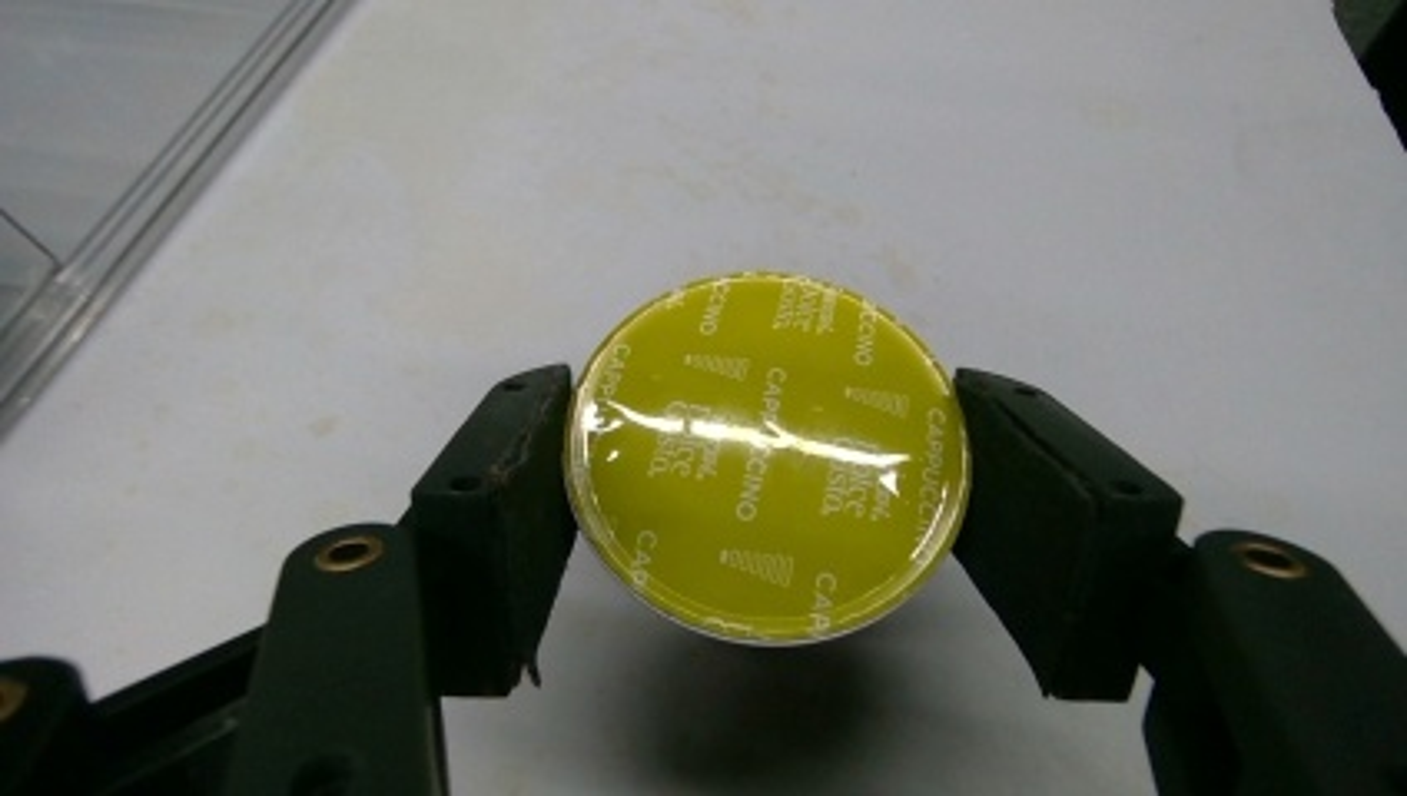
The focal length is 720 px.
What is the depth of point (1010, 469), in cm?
7.8
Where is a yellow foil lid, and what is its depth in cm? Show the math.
Location: (764, 456)
Edge pixels: (628, 317), (907, 596)
Size in the image = sqrt((907 - 628)**2 + (596 - 317)**2) = 395 px
Actual size ~ 4.6 cm
Depth = focal length * actual size / size in the image = 720 * 4.6 / 395 = 8.4 cm
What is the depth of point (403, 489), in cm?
14.2
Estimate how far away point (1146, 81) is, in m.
0.21
